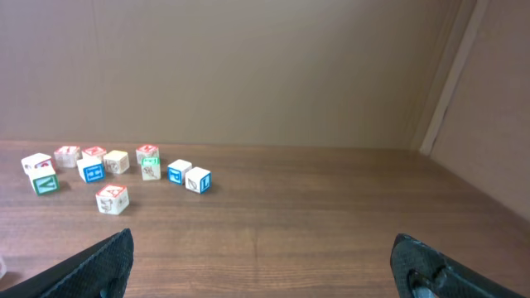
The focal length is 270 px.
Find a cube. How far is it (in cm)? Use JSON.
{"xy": [113, 195], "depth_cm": 37.2}
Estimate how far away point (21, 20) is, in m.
0.474
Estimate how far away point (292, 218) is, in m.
0.407
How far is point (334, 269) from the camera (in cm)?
32.5
